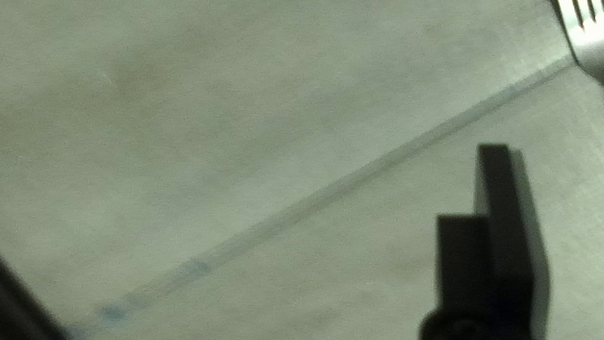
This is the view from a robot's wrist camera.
depth of the spot at pixel (475, 127)
Use centimeters.

31.4

is the spot at pixel (350, 45) closer than 60 centimetres to the camera
Write 1 for yes and 0 for no.

1

Quick one: depth of the spot at pixel (602, 97)? Use centimeters.

31.3

How far off is the spot at pixel (376, 76) from the spot at pixel (271, 199)? Use centimeters.

6.2

what depth is the spot at pixel (271, 199) at
Use centimeters.

31.9

I want to know how far the spot at pixel (287, 201) is from the spot at pixel (475, 127). Use centimeters.

7.8

Along the viewing direction, how far away is the spot at pixel (287, 201)? Use centimeters.

32.0

Estimate the distance from the camera to the spot at pixel (376, 76). Use centimeters.

30.4

